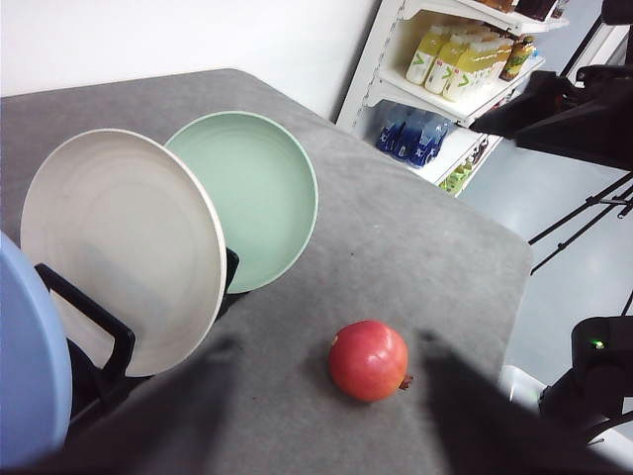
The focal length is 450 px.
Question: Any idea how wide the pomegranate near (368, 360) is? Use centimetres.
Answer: Somewhere near 8.0cm.

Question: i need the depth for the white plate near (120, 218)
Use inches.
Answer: 15.5in or so.

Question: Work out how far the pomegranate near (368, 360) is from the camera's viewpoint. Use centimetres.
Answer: It's about 43.6cm away.

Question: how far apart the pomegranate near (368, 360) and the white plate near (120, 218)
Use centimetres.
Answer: The distance is about 26.2cm.

